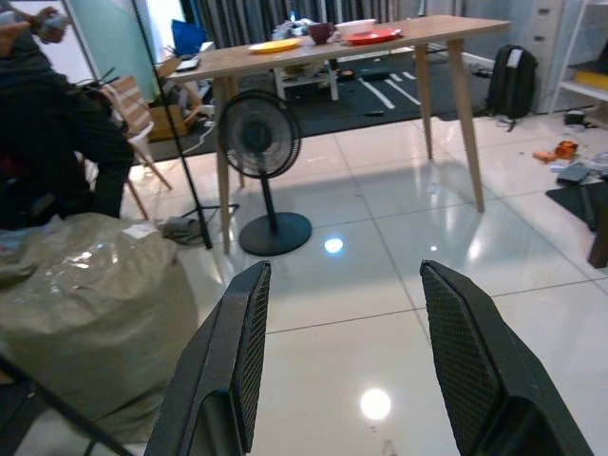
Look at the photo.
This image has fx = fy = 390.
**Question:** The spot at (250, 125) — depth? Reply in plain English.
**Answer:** The range from the camera to the spot at (250, 125) is 52.1 inches.

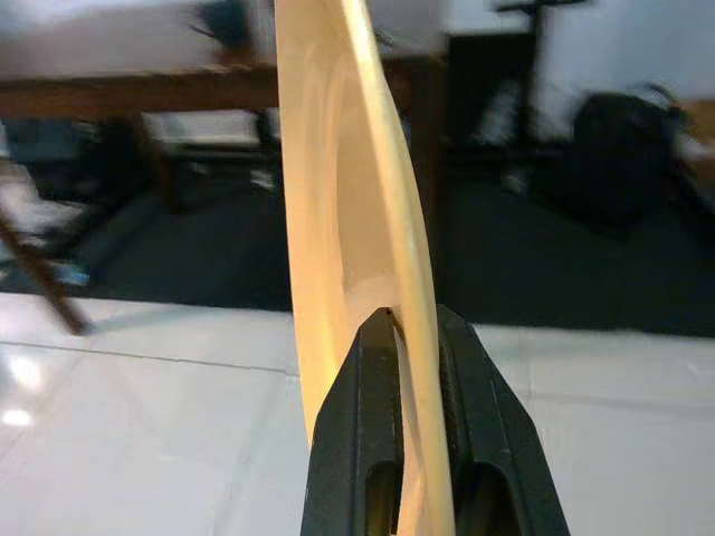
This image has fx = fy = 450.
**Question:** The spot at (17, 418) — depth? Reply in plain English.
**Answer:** The range from the camera to the spot at (17, 418) is 40.1 inches.

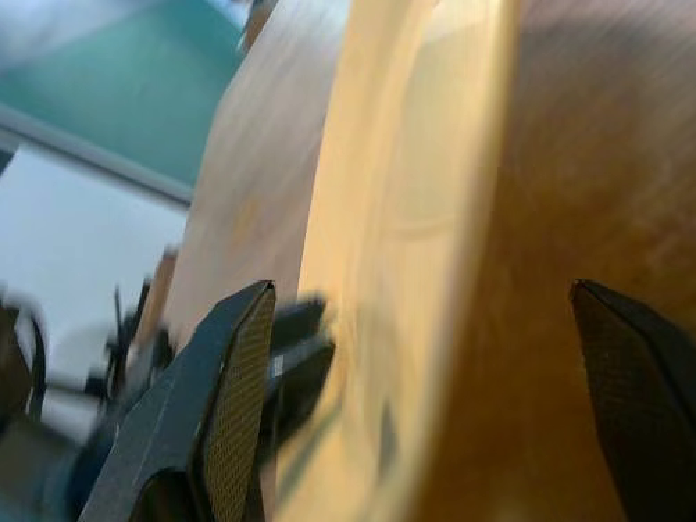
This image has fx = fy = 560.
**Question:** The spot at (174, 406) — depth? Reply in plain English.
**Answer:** The range from the camera to the spot at (174, 406) is 2.9 inches.

